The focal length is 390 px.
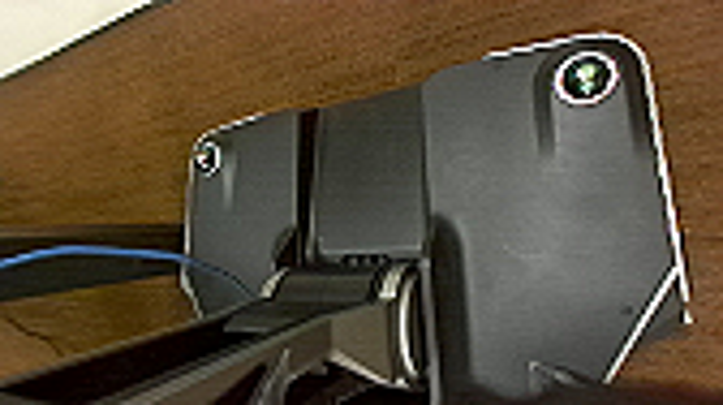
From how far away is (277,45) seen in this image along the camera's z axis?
2.538ft

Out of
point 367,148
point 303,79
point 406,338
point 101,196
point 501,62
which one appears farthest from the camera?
point 101,196

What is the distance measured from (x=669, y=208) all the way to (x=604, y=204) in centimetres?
5.0

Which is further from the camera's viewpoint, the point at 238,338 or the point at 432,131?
the point at 432,131

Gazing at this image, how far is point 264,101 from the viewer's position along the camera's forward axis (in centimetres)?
87.8

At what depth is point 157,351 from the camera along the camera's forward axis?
0.26 metres

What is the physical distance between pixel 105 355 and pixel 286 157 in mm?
376

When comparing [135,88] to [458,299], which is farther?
[135,88]

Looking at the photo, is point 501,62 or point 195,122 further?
point 195,122

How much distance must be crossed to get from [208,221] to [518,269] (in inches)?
18.39

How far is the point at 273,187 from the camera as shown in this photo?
1.874ft

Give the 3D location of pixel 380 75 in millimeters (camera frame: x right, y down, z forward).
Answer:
(34, -207, 635)

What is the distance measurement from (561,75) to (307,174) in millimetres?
344

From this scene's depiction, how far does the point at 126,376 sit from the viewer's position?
8.97 inches

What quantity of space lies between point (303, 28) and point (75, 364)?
26.93 inches

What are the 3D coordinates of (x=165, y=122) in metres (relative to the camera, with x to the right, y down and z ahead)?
(-0.514, -0.210, 1.027)

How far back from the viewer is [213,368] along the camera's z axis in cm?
20.1

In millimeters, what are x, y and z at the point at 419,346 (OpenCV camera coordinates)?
(59, 144, 385)

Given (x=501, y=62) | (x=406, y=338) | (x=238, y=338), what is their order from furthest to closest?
1. (x=501, y=62)
2. (x=406, y=338)
3. (x=238, y=338)

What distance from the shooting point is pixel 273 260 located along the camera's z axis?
1.786 ft

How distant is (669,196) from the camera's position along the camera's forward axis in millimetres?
354

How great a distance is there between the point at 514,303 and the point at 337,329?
0.654 ft

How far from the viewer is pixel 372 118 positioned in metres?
0.56
